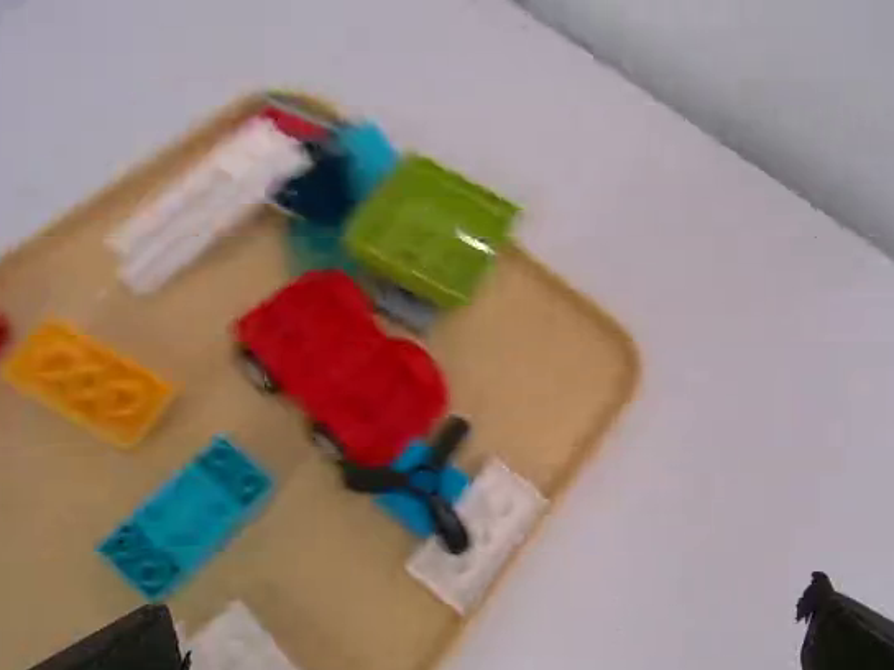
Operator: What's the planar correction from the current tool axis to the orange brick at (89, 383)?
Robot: Shift 0.167m left and 0.038m down.
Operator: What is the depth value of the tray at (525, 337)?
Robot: Estimated at 0.338m.
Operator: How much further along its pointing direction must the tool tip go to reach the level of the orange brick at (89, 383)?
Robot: About 0.171m, forward only.
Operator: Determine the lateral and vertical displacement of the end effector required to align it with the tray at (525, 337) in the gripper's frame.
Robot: Shift 0.018m right and 0.047m down.
